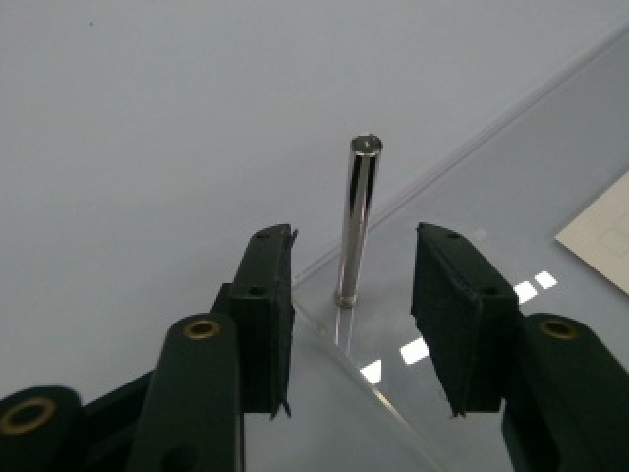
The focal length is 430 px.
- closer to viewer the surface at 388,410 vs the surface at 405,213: The surface at 388,410
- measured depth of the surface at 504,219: 6.1 inches
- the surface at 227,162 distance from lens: 6.8 inches
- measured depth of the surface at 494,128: 7.1 inches
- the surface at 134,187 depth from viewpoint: 6.6 inches
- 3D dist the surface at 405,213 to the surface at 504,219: 1.4 inches
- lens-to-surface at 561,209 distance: 6.2 inches
